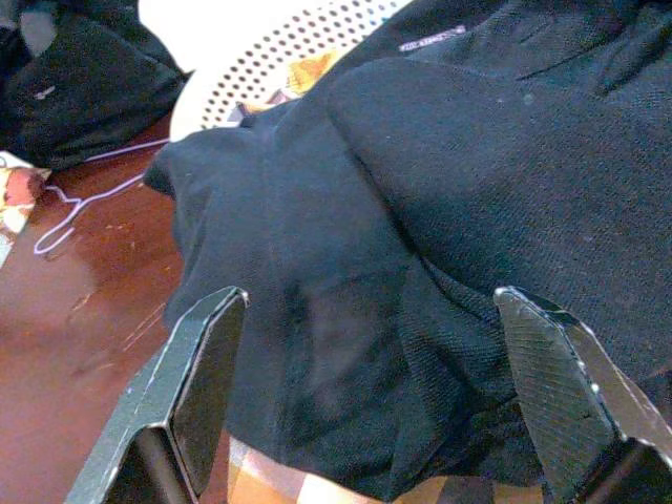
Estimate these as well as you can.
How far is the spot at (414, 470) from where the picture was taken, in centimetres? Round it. 13
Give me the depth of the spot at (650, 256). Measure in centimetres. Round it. 12
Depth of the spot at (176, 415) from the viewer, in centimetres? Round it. 7
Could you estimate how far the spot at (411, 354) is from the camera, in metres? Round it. 0.13
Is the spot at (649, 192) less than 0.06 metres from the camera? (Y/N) N
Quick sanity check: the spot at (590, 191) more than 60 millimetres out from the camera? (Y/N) Y
